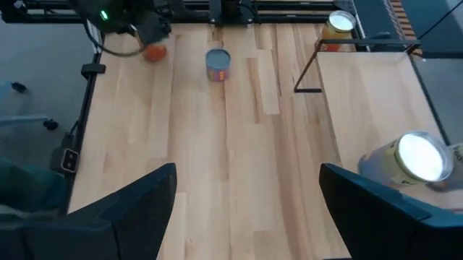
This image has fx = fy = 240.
What is the depth gap between the gripper fingertips and the shelf board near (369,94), along the approach direction only? I need it in millimetres. Leave out the unit.
348
gripper pushed 340 mm where it points... still short of the white-topped can? (Y/N)
N.
How far do I shift left or right to line up with the white-topped can? I need it in millimetres.
right: 210
I need to line up with the shelf board. How far sideways? I need it in millimetres.
right: 255
